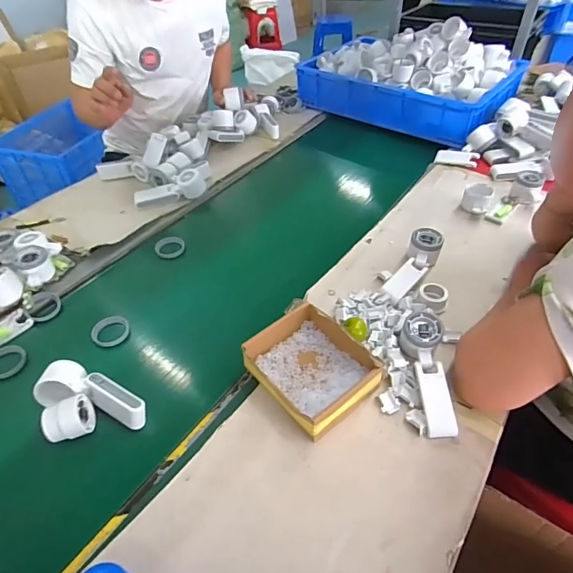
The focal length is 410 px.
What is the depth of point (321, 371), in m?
0.571
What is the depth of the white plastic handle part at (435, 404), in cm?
56.6
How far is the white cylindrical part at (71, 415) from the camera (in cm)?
56.1
